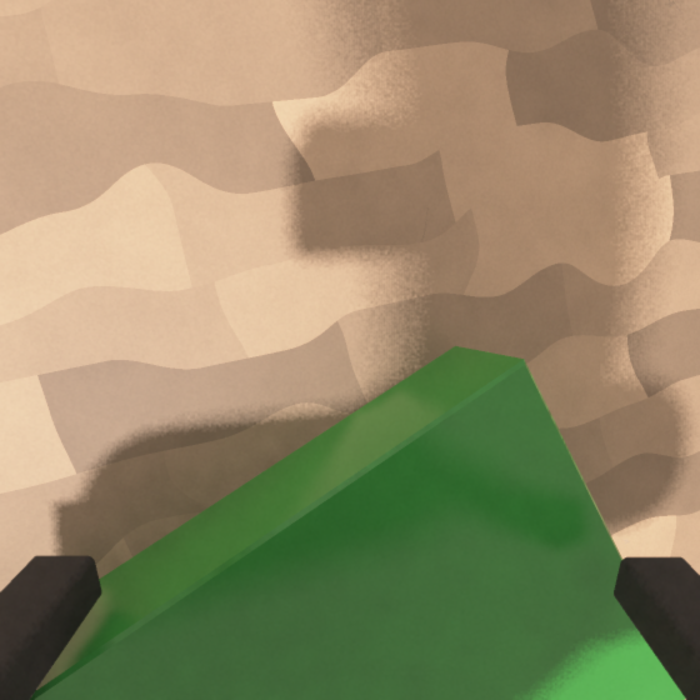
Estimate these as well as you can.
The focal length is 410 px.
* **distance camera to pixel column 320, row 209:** 4.1 inches
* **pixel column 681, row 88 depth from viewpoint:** 4.9 inches
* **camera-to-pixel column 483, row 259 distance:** 4.6 inches
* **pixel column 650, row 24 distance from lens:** 4.8 inches
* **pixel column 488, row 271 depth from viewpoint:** 4.6 inches
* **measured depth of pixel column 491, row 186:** 4.5 inches
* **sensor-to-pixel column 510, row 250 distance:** 4.6 inches
